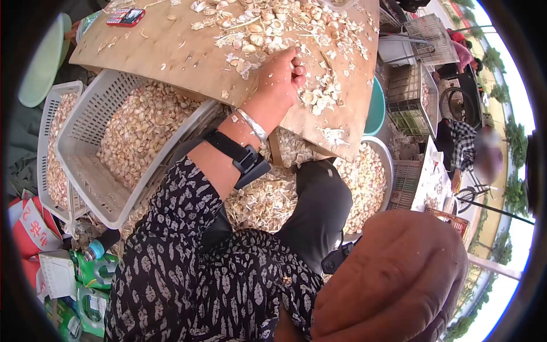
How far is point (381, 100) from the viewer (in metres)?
0.766

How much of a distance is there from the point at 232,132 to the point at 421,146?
1.512 meters

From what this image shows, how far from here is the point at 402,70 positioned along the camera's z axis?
3.180ft

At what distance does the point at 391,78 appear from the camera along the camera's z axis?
41.45 inches

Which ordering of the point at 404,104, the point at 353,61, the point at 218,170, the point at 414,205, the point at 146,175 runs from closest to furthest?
the point at 218,170
the point at 146,175
the point at 353,61
the point at 414,205
the point at 404,104

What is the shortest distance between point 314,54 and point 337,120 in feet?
0.571

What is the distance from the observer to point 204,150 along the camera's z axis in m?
0.222

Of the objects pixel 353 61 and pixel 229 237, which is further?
pixel 353 61

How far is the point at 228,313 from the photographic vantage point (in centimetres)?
12.9

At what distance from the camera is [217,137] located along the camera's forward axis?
223mm

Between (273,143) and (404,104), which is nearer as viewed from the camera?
(273,143)

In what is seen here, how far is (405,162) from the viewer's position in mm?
966

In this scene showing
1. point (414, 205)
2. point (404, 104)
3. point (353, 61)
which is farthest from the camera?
point (404, 104)

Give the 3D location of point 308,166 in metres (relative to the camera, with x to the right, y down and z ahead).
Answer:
(0.104, -0.025, 0.522)

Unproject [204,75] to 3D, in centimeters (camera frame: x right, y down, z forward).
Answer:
(-13.4, -19.0, 27.8)

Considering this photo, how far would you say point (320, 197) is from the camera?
0.394 metres

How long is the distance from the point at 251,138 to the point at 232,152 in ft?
0.103

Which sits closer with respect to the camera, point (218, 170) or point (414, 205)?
point (218, 170)

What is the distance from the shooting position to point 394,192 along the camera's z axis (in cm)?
95.0

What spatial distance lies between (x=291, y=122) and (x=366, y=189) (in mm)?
687

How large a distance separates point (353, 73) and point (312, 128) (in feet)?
0.735

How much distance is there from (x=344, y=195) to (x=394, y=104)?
39.87 inches

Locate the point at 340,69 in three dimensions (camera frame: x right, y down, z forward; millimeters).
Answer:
(173, -272, 371)
